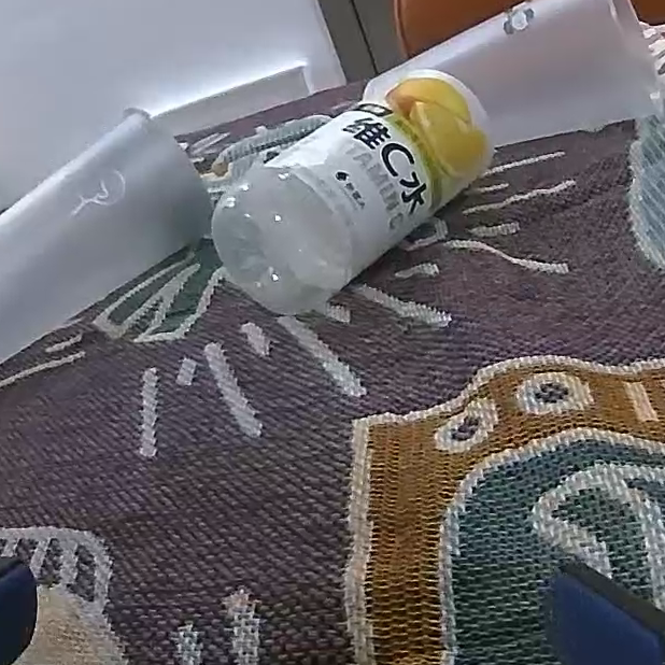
1. Let me know whether the plastic bottle at pixel [306, 218] exceeds 4 centimeters in width. Answer yes or no.
Yes.
2. Depth to the long cup at pixel [127, 204], please. A rough figure will do.
40 centimeters.
